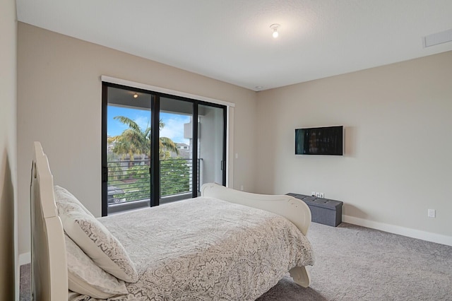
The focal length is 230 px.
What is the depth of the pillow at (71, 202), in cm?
131.2
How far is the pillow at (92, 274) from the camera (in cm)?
99.6
